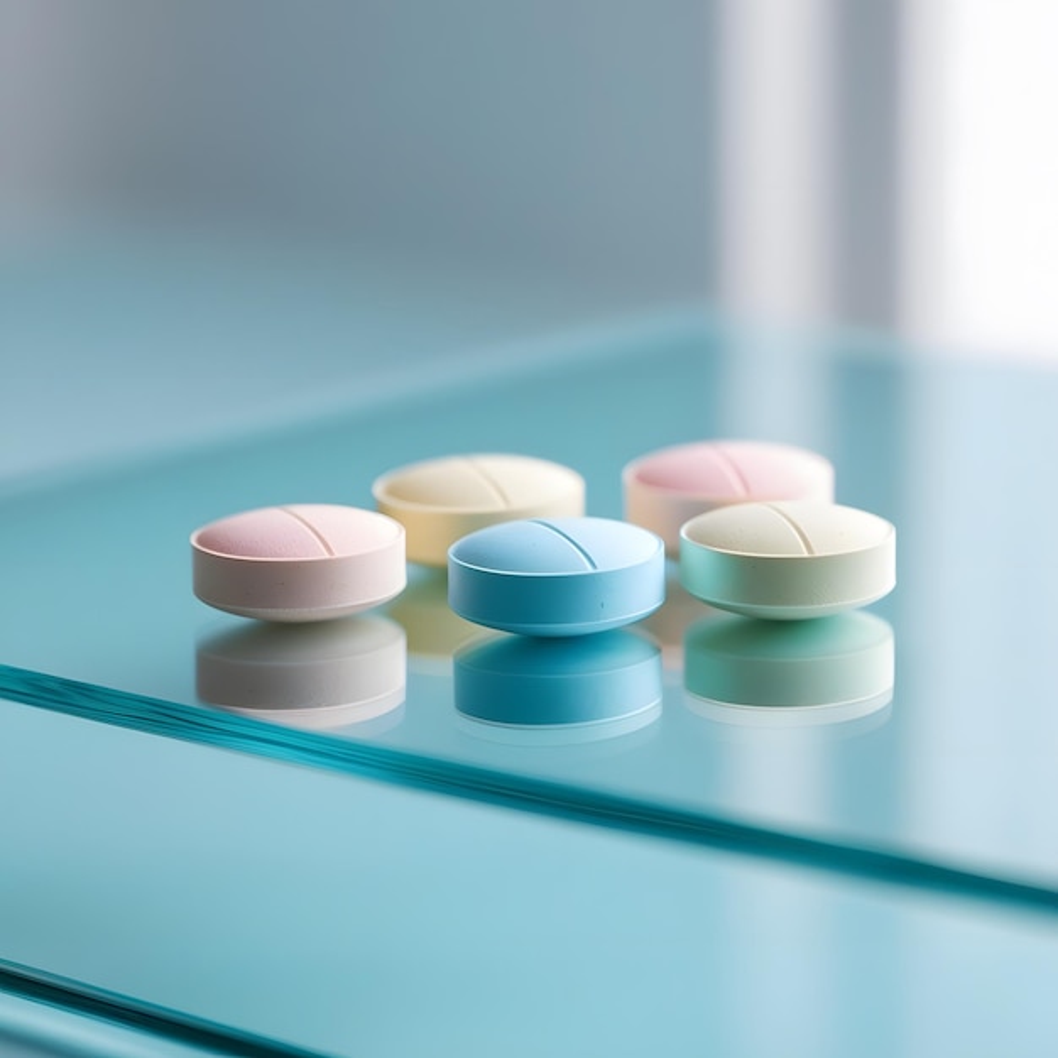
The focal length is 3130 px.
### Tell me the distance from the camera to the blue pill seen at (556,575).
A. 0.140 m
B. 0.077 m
A.

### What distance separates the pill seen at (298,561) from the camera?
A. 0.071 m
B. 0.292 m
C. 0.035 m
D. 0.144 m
D.

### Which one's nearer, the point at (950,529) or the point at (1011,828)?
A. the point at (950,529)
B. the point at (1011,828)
B.

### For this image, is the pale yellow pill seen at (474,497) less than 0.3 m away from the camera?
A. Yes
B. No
A.

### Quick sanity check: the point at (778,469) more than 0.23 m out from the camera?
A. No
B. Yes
A.

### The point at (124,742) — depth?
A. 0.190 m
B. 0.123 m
A.

